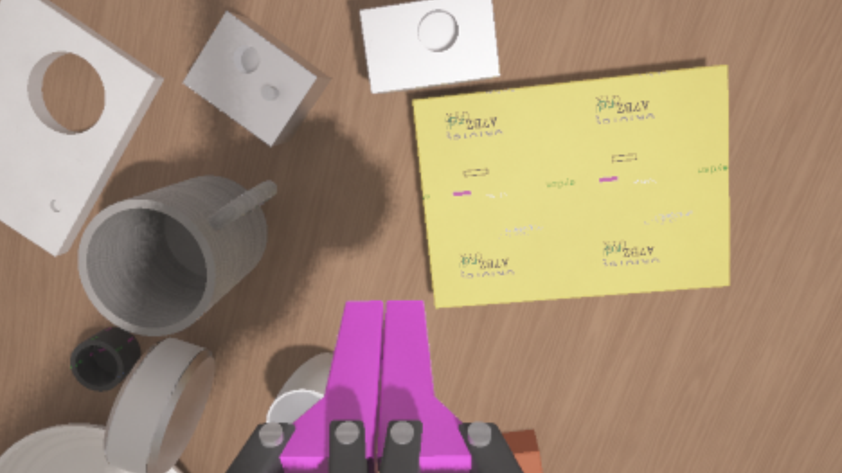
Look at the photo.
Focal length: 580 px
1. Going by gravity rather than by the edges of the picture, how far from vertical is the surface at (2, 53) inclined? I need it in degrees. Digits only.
90
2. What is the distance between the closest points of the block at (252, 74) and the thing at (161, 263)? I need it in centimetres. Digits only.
2
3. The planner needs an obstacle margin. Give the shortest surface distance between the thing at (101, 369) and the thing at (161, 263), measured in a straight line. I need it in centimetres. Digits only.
6
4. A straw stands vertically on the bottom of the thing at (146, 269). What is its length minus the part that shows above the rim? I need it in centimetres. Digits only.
9
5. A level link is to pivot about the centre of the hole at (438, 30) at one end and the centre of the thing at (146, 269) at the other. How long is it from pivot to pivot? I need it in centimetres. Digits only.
20
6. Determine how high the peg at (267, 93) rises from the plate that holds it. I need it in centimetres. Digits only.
1
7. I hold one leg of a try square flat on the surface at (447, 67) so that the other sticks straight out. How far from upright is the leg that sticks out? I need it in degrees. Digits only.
0
